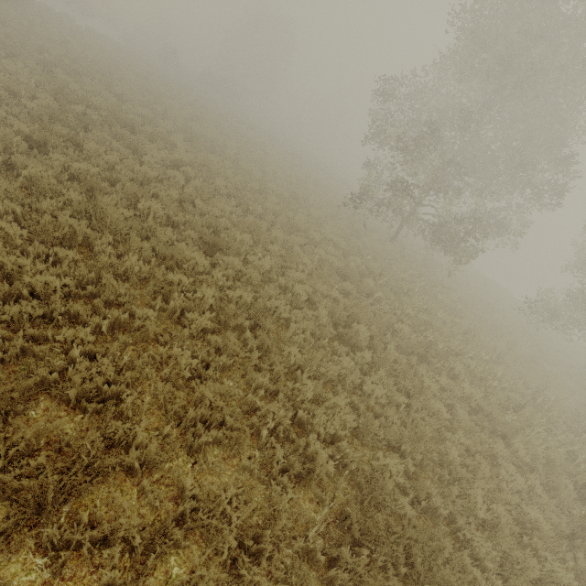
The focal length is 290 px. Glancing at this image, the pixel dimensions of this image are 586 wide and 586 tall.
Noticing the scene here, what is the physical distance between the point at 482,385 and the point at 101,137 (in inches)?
588

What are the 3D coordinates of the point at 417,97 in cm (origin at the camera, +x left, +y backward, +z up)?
(-810, -1914, 1277)

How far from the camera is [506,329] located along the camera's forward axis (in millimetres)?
17969

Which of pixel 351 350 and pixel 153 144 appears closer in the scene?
pixel 351 350

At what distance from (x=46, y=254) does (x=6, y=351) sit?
220 centimetres

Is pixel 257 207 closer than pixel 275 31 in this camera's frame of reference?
Yes

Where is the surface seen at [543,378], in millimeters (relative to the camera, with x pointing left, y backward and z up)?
(-11291, -13211, -3860)

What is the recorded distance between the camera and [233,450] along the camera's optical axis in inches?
155

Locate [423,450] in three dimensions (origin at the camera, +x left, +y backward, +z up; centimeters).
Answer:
(-260, -583, -314)

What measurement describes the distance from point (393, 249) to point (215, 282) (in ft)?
45.7

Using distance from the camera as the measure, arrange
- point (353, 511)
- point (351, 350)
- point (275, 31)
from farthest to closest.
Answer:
point (275, 31) → point (351, 350) → point (353, 511)

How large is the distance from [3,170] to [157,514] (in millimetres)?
7822

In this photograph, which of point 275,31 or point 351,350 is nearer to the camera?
point 351,350

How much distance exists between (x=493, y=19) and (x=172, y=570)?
2316 centimetres

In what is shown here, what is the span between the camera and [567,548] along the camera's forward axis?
577cm

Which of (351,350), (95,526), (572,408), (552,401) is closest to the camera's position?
(95,526)

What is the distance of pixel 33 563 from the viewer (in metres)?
2.67

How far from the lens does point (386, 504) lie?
441cm

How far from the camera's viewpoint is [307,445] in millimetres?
4957

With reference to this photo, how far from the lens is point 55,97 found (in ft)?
36.6

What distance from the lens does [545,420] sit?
928 centimetres

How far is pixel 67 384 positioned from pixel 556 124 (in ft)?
68.7

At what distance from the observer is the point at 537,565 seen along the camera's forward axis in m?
4.72
